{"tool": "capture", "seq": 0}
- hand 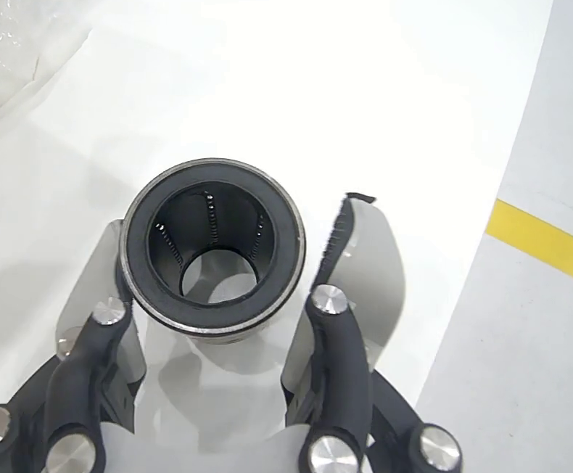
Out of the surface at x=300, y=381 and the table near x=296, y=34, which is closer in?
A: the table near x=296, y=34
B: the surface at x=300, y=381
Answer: B: the surface at x=300, y=381
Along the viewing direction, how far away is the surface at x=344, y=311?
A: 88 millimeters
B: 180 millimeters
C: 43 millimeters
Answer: A: 88 millimeters
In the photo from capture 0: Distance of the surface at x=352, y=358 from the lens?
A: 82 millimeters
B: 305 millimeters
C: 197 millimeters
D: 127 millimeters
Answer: A: 82 millimeters
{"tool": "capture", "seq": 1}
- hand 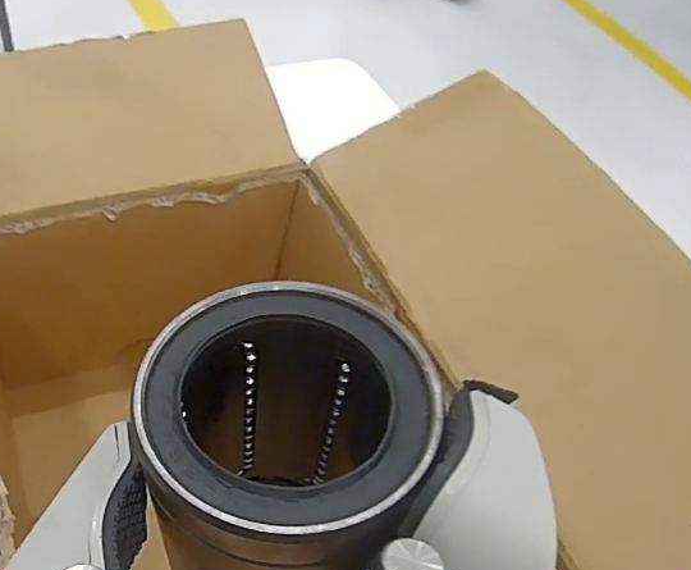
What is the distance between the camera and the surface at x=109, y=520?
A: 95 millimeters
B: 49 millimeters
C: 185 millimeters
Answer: A: 95 millimeters
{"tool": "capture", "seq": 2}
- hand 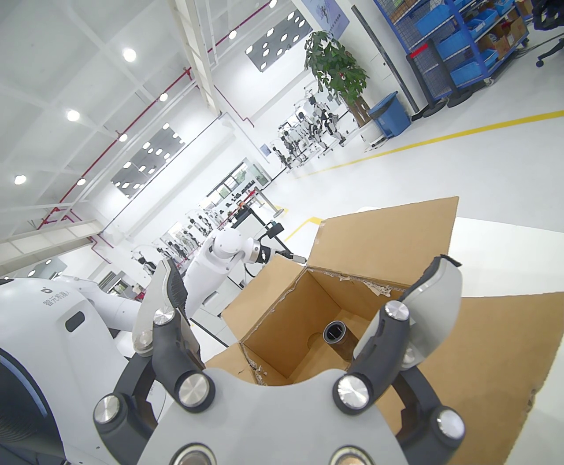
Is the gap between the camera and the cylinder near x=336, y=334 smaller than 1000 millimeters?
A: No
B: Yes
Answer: B: Yes
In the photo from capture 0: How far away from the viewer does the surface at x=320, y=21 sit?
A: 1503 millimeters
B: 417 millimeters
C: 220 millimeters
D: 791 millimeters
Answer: C: 220 millimeters
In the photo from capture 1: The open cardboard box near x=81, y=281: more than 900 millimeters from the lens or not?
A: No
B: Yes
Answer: A: No
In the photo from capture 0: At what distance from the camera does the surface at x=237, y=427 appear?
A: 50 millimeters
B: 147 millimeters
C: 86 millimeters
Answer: B: 147 millimeters
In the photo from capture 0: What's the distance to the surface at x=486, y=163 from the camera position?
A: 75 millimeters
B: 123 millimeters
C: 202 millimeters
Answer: C: 202 millimeters
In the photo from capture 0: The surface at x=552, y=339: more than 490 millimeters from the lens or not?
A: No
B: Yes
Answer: B: Yes
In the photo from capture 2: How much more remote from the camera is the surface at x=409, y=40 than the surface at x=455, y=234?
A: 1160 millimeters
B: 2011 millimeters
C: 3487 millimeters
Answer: B: 2011 millimeters
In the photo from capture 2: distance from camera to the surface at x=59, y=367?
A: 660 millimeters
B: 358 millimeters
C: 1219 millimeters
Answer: B: 358 millimeters
